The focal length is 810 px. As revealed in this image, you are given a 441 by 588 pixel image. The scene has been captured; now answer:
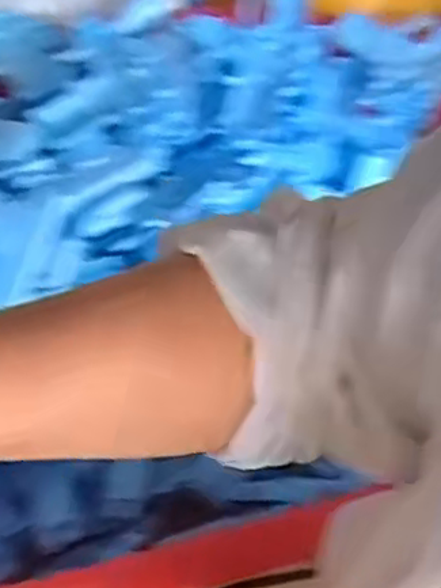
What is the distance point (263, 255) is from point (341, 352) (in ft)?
0.17

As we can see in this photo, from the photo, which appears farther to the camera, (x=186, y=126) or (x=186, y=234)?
(x=186, y=126)

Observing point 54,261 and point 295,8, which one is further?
point 295,8

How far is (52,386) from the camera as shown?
11.55 inches

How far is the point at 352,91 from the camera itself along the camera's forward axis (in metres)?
0.83

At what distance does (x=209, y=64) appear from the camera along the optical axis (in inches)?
31.17

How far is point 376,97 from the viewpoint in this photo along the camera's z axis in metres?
0.83

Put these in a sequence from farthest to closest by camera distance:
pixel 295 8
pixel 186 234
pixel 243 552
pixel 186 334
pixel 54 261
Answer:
pixel 295 8, pixel 54 261, pixel 243 552, pixel 186 234, pixel 186 334

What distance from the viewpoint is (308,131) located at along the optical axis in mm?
806

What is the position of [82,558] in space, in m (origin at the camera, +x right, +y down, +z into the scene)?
(-0.115, 0.221, 0.653)

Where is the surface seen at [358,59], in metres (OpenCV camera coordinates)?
(0.140, -0.237, 0.877)

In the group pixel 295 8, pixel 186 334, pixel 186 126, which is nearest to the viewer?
pixel 186 334

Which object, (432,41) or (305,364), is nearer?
(305,364)

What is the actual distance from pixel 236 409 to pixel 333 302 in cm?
6.2

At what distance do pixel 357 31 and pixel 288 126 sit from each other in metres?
0.14

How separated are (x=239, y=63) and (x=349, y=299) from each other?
0.55 meters

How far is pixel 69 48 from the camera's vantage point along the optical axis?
78.0 cm

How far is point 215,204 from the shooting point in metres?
0.75

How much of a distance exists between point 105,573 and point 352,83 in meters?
0.54

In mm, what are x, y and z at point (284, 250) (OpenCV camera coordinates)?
(25, -17, 333)

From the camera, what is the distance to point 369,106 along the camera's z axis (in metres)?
0.83

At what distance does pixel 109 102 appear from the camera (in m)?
0.74

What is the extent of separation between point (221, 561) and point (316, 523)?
6.8cm
